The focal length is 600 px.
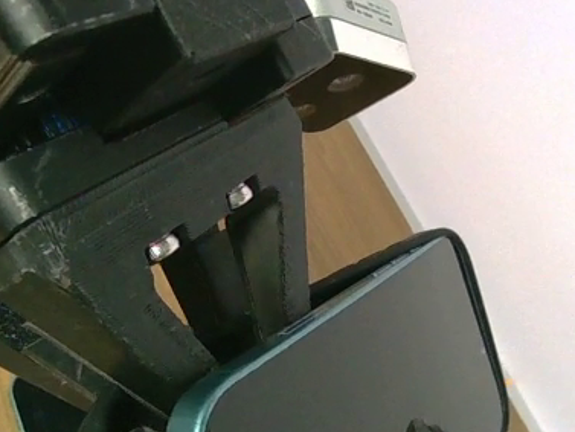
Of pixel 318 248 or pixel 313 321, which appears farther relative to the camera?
pixel 318 248

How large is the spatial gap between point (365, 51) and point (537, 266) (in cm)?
42.7

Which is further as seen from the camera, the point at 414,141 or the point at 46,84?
the point at 414,141

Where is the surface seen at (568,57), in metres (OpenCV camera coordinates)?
(0.223, -0.125, 0.480)

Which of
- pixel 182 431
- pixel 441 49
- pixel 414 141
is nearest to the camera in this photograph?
pixel 182 431

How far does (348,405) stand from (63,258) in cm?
6.7

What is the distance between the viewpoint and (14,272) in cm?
8.1

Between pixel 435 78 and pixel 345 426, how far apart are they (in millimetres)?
514

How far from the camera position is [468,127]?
22.01 inches

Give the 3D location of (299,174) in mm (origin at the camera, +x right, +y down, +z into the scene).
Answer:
(3, -9, 127)

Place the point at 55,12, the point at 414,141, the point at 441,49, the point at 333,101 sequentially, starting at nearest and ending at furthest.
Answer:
the point at 55,12, the point at 333,101, the point at 441,49, the point at 414,141

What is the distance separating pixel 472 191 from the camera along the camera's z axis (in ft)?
1.847

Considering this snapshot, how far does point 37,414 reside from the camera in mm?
325

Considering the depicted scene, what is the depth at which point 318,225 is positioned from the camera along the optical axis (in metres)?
0.524

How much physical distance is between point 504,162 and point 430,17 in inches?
6.21

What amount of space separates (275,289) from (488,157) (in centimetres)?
46.6

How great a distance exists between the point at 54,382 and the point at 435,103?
0.527m

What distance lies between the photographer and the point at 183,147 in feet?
0.334

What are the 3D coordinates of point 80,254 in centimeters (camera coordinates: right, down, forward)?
(-2.9, 0.5, 8.2)

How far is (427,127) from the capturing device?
0.595 m

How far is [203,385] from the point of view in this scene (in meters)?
0.094

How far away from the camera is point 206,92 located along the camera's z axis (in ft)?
0.350

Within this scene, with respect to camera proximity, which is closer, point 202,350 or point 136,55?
point 136,55
